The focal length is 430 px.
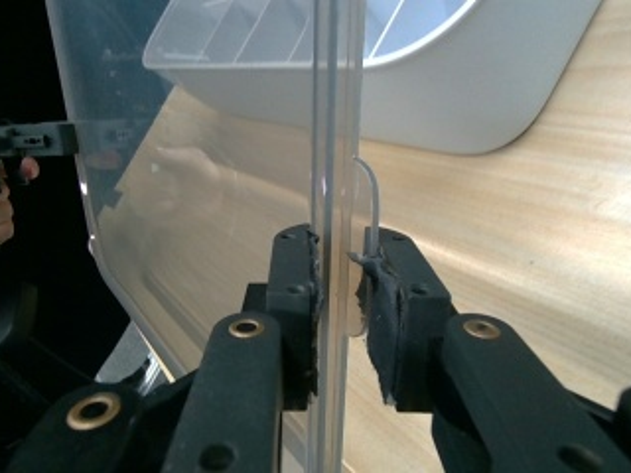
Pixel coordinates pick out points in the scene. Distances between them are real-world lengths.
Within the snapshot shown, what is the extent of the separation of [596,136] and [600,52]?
4.2cm

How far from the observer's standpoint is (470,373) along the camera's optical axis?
0.062 metres

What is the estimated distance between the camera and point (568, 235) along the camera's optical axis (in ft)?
0.539

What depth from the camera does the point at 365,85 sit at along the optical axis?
0.561 feet

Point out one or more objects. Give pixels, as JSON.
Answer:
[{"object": "clear lid", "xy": [210, 186]}]

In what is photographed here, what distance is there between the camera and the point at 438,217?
7.98 inches

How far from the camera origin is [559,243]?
0.165 metres

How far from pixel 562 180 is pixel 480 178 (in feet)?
0.111

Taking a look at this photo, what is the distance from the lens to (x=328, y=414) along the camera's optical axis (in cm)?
9.5

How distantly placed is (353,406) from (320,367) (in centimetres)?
11.0

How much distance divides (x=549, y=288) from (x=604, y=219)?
0.104 feet

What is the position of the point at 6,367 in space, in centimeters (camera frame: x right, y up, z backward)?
(-25.4, -10.8, -34.1)

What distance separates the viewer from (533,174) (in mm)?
182

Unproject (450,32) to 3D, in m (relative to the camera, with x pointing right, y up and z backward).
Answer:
(0.042, 0.064, -0.136)

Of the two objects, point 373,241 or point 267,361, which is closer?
point 267,361

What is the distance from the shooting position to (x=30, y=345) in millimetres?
357

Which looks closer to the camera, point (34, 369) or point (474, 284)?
point (474, 284)
